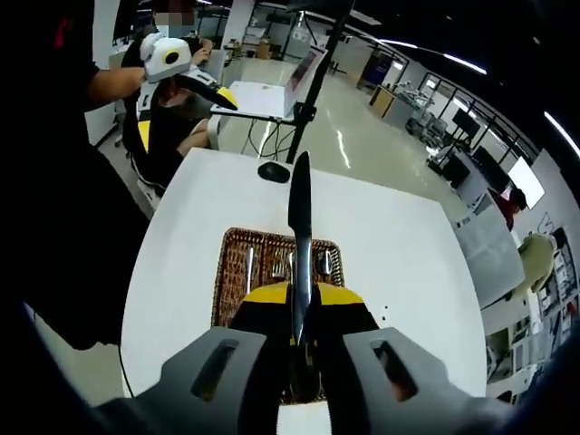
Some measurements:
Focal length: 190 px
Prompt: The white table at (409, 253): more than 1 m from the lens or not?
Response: No.

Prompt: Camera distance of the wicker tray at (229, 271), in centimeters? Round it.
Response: Around 36 cm.

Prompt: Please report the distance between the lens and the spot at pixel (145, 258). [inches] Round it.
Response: Around 12 in.

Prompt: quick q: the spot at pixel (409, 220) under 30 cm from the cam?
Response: No.

